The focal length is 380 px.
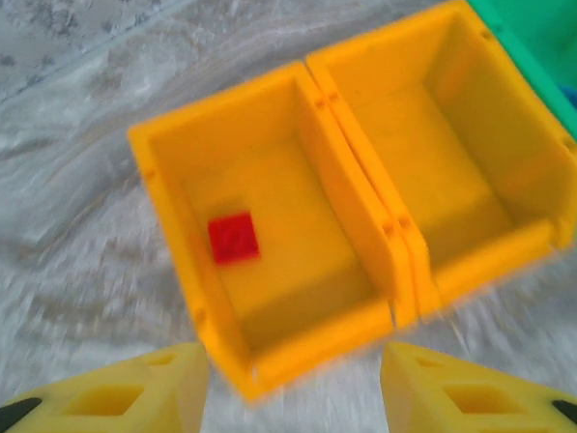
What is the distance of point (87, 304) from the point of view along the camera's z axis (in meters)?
0.28

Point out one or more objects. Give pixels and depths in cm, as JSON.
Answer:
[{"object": "green bin", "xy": [545, 47], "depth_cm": 33.0}]

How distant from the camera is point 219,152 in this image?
281 mm

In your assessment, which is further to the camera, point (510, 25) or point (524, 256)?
point (510, 25)

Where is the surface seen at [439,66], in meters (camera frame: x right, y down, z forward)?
(0.117, -0.117, 0.294)

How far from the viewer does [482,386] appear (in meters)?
0.07

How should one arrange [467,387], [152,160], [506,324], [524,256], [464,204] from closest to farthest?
[467,387], [152,160], [524,256], [506,324], [464,204]

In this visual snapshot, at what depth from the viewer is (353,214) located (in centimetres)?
24.6

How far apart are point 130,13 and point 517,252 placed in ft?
1.25

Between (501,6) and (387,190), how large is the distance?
0.17 meters

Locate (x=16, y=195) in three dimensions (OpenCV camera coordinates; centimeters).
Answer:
(-22.1, -1.7, 30.4)

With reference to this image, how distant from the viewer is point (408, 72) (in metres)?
0.30

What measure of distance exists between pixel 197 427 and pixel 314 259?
7.91 inches

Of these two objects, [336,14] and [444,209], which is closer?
[444,209]

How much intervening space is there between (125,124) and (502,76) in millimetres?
287

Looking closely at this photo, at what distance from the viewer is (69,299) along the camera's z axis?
280 millimetres

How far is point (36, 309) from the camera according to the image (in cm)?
27.8

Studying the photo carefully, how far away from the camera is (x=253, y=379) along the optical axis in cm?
22.1
